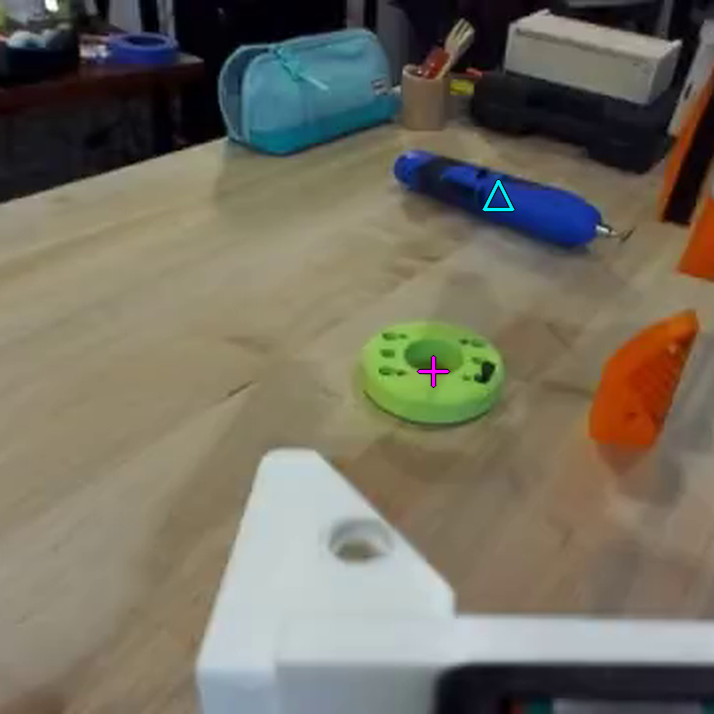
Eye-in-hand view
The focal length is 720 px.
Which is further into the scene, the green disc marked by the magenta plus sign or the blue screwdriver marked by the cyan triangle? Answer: The blue screwdriver is deeper.
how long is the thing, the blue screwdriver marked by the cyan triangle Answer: 22.1 centimeters.
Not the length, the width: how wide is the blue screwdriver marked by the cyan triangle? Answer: 4.6 centimeters, roughly.
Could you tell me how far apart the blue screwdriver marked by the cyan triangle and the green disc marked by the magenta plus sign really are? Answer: It's about 24.1 centimeters.
